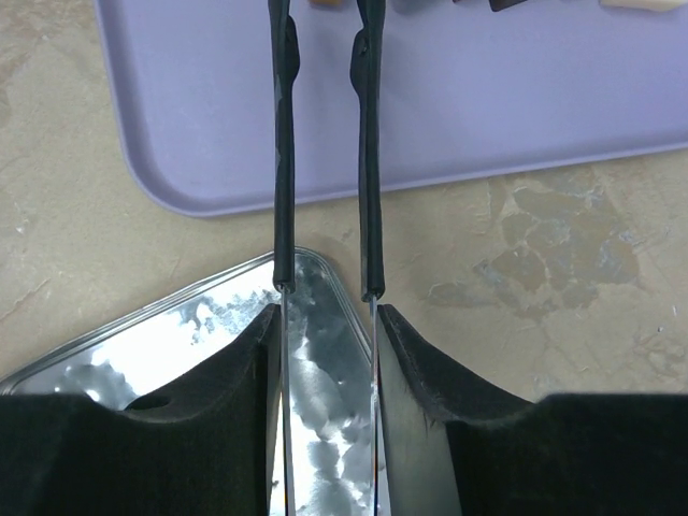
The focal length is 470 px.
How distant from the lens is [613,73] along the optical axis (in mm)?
236

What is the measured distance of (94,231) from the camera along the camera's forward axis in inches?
8.79

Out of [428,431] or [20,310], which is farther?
[20,310]

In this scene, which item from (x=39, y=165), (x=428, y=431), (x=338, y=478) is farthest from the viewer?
(x=338, y=478)

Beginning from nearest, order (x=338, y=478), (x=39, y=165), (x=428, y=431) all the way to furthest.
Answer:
(x=428, y=431) → (x=39, y=165) → (x=338, y=478)

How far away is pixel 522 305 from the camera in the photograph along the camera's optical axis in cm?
24.9

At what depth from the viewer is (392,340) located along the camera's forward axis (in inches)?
4.28

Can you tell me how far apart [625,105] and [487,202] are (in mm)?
85

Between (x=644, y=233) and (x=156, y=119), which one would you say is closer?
(x=156, y=119)

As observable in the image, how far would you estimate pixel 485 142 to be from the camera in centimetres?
23.4

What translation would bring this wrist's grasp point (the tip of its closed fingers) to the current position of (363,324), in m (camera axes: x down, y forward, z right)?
(0.016, 0.089, 0.014)

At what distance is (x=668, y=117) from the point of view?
0.241m

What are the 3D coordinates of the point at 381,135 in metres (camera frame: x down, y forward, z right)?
(-0.059, 0.229, 0.018)

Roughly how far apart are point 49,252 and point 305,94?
0.145m

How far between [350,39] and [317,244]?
99mm

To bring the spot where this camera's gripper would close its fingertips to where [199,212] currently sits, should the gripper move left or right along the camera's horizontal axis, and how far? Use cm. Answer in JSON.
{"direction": "left", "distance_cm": 6.4}

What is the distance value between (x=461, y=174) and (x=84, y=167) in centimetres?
18.0

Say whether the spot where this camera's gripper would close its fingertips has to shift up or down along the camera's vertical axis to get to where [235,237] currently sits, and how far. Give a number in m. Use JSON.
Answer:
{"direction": "up", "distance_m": 0.028}

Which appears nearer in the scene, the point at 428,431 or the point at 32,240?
the point at 428,431

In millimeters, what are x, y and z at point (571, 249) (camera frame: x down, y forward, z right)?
(-4, 248, 120)

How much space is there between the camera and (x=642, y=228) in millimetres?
250

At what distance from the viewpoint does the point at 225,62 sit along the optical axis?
21.9 cm

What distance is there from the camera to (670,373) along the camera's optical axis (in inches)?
10.30

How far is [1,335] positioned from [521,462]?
0.858ft

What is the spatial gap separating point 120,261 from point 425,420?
0.667ft

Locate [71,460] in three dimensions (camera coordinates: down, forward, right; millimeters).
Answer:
(14, 32, -19)

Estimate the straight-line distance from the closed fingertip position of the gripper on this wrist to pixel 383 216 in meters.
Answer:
0.098
